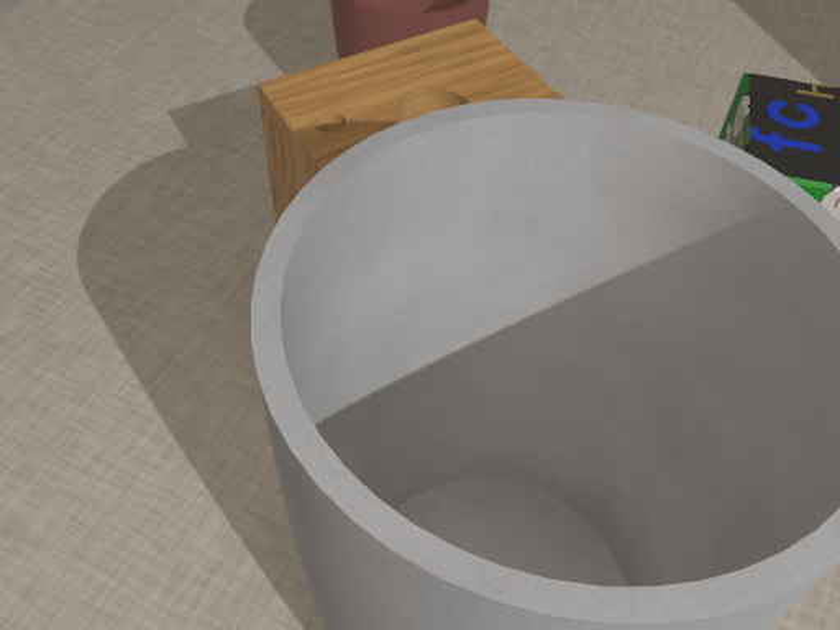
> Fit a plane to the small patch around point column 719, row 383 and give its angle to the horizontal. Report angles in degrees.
89 degrees
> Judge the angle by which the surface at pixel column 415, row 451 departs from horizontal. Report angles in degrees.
84 degrees
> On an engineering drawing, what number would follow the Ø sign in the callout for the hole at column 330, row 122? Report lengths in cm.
0.8 centimetres
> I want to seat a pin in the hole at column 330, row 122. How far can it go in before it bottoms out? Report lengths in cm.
0.5 centimetres
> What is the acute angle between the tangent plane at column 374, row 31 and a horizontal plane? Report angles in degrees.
89 degrees
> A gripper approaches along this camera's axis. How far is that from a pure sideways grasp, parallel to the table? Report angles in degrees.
51 degrees
